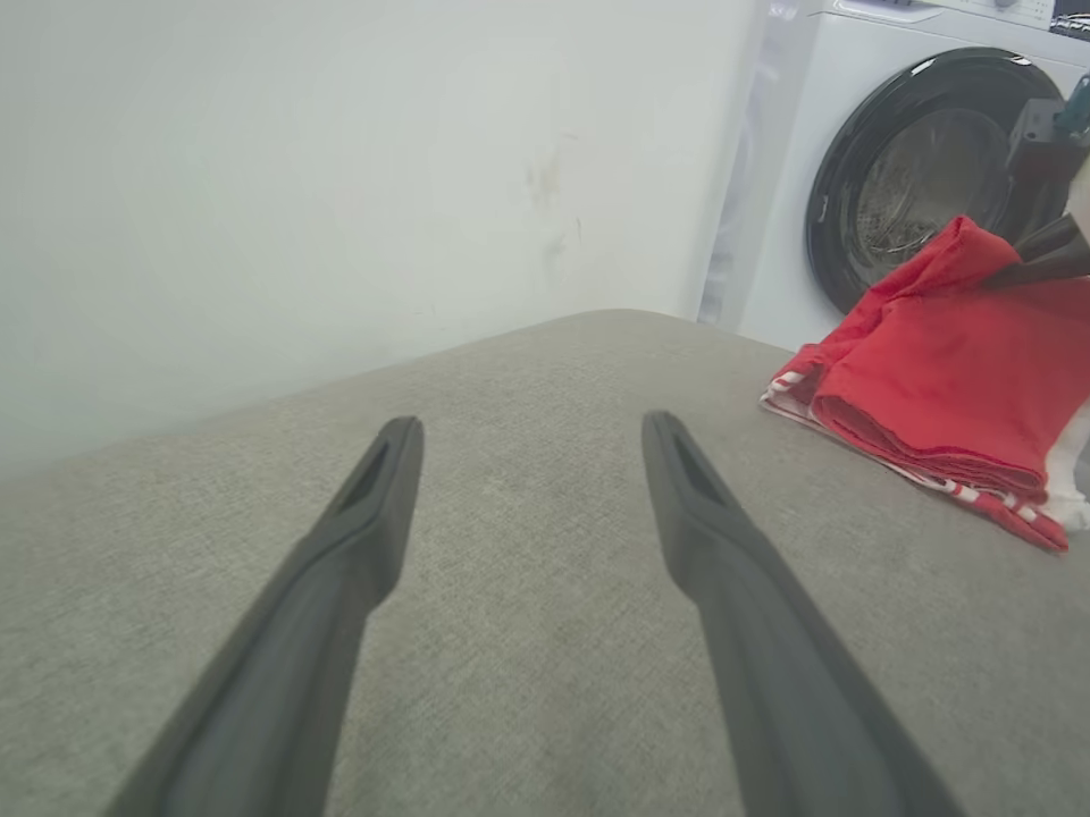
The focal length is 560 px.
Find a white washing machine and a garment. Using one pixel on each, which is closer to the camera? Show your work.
White washing machine: pixel (913, 169), depth: about 94.8 cm
Garment: pixel (950, 363), depth: about 33.7 cm
Comparison: 33.7 < 94.8
Closer to the camera: garment
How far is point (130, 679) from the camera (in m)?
0.16
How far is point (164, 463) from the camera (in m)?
0.27
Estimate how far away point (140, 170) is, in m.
0.39
